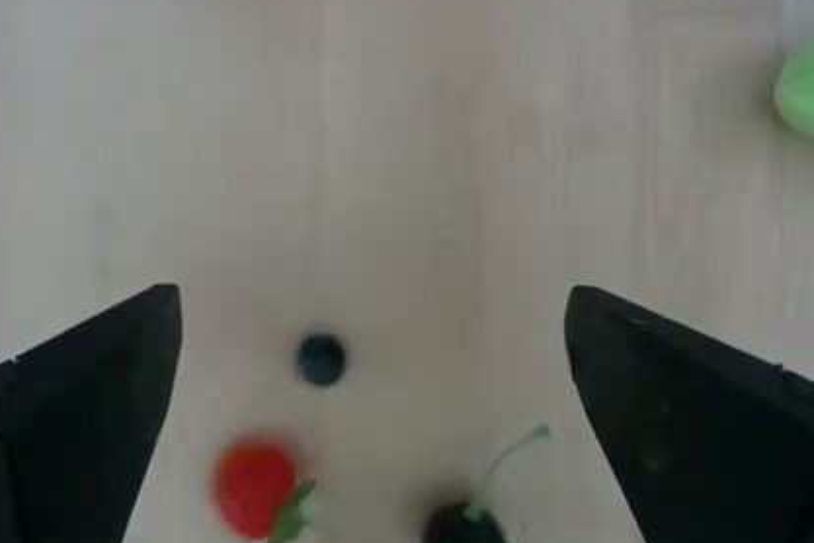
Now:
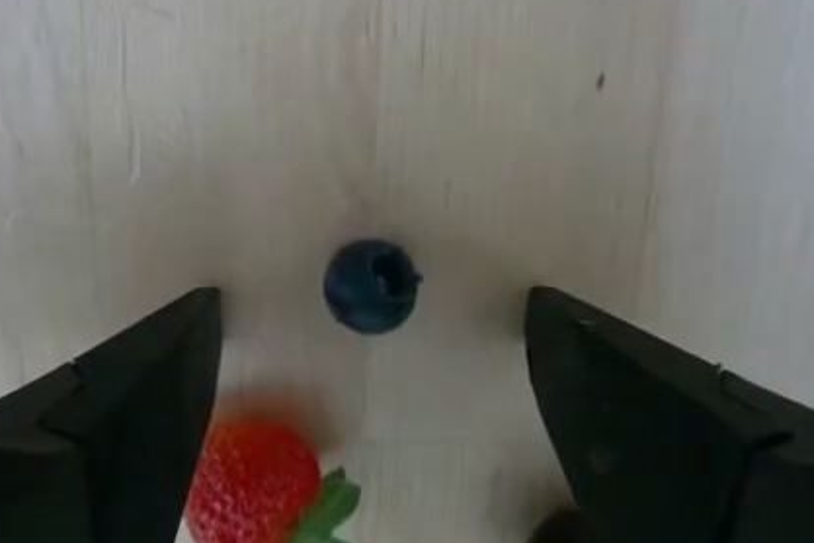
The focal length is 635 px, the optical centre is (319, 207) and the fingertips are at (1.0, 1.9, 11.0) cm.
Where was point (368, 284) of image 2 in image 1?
[319, 357]
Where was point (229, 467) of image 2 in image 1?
[235, 476]
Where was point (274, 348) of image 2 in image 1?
[264, 403]
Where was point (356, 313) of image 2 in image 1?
[312, 374]
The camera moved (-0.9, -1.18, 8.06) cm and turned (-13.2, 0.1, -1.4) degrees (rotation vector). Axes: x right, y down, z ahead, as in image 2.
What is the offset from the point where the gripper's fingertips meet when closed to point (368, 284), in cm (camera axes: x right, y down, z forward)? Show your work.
In image 1: (319, 357)
Lens distortion: small
With the camera's turn undone = (319, 357) rotated by (13.2, -0.1, 1.4) degrees = (316, 208)
Parallax in y = 208 - 284 = -76 px
Pixels from centre = 208 - 207 = 1 px
Depth = (focal length * move down - pixels from centre * move ahead) / parallax = (635 * (-1.18) - 1 * 8.06) / (-76) = (-749.3 - 8.06) / (-76) = -757.36 / (-76) = 10.0 cm
Right of the camera = (x - centre x) * depth / focal length = (368 - 319) * 10.0 / 635 = 0.8 cm
Down from the camera = (y - centre y) * depth / focal length = (284 - 207) * 10.0 / 635 = 1.2 cm
Offset = (right, down, depth) - fingertips = (0.8, 1.2, 10.0) - (1.0, 1.9, 11.0) = (-0.2, -0.7, -1.0) cm
Is that point where the fingertips would close? yes
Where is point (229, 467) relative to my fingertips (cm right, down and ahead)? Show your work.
In image 1: (235, 476)
Lens distortion: small
With the camera's turn undone = (235, 476) rotated by (13.2, -0.1, 1.4) degrees = (235, 314)
Parallax in y = 314 - 467 = -153 px
Pixels from centre = 314 - 207 = 107 px
Depth = (focal length * move down - pixels from centre * move ahead) / parallax = (635 * (-1.18) - 107 * 8.06) / (-153) = (-749.3 - 862.42) / (-153) = -1611.72 / (-153) = 10.5 cm
Right of the camera = (x - centre x) * depth / focal length = (229 - 319) * 10.5 / 635 = -1.5 cm
Down from the camera = (y - centre y) * depth / focal length = (467 - 207) * 10.5 / 635 = 4.3 cm
Offset = (right, down, depth) - fingertips = (-1.5, 4.3, 10.5) - (1.0, 1.9, 11.0) = (-2.5, 2.4, -0.5) cm
Is that point where the fingertips would close? no
